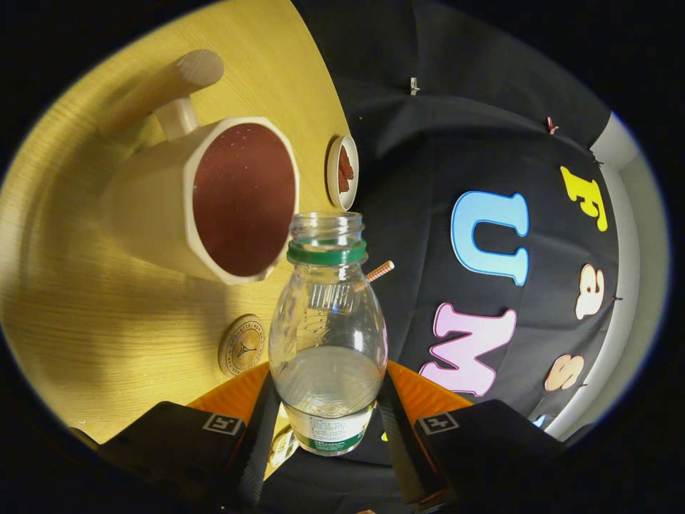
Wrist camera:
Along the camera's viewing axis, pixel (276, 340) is 98 mm out.
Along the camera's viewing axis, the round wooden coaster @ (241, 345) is 242 mm out.
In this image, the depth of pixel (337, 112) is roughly 550 mm.
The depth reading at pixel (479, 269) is 636 mm.
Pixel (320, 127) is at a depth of 450 mm.
